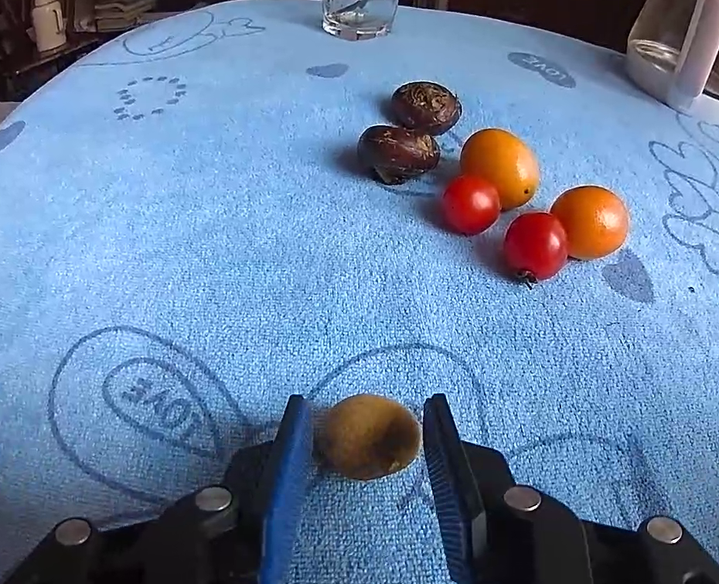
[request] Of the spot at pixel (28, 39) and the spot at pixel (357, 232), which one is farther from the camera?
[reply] spot at pixel (28, 39)
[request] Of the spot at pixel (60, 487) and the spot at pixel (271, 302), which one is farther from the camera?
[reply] spot at pixel (271, 302)
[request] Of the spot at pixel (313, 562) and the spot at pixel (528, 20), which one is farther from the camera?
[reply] spot at pixel (528, 20)
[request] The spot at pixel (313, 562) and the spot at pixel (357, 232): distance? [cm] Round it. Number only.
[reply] 14
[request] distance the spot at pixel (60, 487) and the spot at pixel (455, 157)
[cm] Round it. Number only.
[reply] 24
